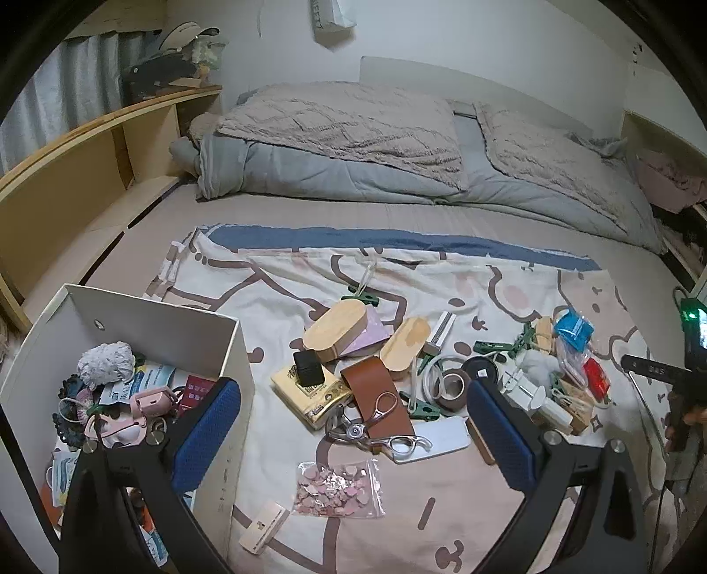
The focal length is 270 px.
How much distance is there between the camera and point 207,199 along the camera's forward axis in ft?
2.000

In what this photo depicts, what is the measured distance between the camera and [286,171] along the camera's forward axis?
0.596m

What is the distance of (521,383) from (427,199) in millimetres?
536

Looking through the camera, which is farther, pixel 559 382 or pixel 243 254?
pixel 243 254

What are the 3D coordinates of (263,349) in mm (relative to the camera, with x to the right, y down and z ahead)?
(-108, 57, 323)

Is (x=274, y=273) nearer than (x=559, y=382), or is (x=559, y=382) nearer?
(x=559, y=382)

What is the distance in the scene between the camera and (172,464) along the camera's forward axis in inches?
2.14

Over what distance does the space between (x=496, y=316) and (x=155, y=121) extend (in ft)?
3.432

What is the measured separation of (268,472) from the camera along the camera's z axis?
217 millimetres

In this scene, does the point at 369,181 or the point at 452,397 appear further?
the point at 369,181

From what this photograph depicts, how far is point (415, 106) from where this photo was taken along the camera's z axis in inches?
26.45

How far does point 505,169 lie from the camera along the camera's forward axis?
0.645 meters

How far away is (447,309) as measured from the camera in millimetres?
365

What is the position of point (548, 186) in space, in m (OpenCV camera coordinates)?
(0.622, -0.368, 0.633)

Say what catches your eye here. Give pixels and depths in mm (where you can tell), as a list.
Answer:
- tape roll (453, 389): 266 mm
- brown leather strap (376, 393): 271 mm
- cartoon-print cloth (283, 283): 389 mm
- yellow box (309, 393): 259 mm
- white box (155, 318): 216 mm
- wooden shelf (66, 164)

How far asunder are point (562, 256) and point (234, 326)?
0.694m

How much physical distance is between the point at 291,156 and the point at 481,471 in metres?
0.708

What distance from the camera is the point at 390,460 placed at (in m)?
0.233
